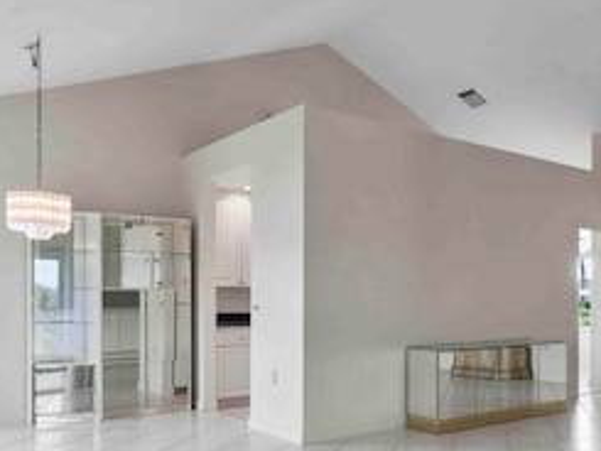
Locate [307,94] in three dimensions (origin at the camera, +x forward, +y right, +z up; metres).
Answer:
(9.29, 0.15, 1.54)

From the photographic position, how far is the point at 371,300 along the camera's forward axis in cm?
644

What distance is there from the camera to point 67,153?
25.8 ft

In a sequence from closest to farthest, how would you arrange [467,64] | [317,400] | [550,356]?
[317,400] < [550,356] < [467,64]

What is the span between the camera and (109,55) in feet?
22.9

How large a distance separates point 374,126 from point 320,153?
0.67 m

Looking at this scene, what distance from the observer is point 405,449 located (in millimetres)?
5470

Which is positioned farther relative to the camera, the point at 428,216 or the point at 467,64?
the point at 467,64

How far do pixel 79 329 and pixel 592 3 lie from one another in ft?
18.8

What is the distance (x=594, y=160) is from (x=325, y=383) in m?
5.12

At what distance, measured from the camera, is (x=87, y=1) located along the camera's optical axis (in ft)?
17.0

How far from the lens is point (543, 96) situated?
28.2ft

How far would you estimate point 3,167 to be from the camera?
7.59 metres

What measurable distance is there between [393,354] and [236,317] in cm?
258

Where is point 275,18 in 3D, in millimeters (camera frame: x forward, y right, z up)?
(7097, -159, 1832)

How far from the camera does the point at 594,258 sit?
882 centimetres

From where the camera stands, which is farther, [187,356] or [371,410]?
[187,356]

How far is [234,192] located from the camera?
8.61 m

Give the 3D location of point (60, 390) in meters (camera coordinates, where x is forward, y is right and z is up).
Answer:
(7.52, -2.23, -1.62)

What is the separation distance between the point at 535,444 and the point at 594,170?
15.5 ft

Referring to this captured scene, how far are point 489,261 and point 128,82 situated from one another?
13.5 ft

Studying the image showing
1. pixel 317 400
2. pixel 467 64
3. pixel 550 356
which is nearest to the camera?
pixel 317 400

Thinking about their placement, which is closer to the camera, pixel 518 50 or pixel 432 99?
pixel 518 50
